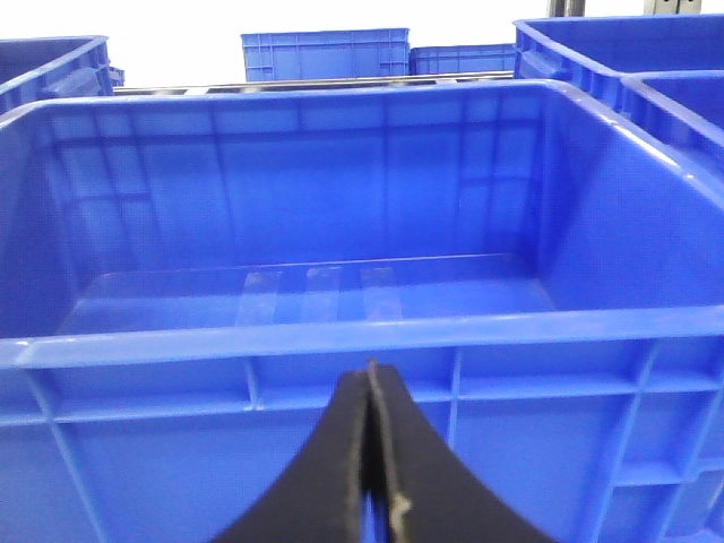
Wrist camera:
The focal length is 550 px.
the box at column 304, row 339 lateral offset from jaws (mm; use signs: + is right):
-19
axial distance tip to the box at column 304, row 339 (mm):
51
